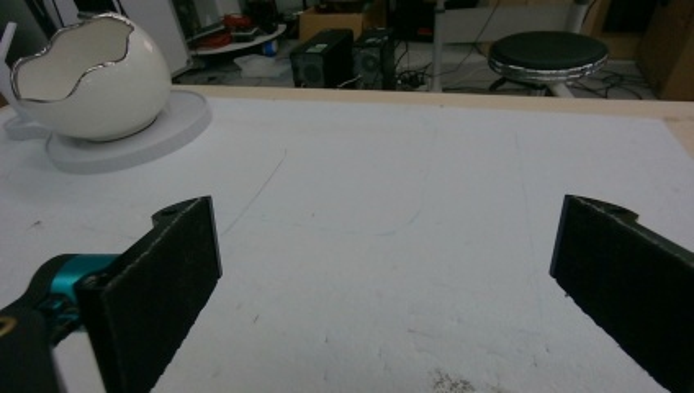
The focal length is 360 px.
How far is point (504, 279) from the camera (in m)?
0.206
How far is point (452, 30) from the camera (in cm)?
186.9
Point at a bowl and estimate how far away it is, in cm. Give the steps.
Position in the image: (87, 77)
Opposite edges: (42, 122), (153, 41)
Apparent size = sqrt((153 - 42)^2 + (122 - 41)^2) = 137 px
True size: about 12.5 cm
Depth = focal length * true size / apparent size = 360 * 12.5 / 137 = 32.8 cm
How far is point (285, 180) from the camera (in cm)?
30.1
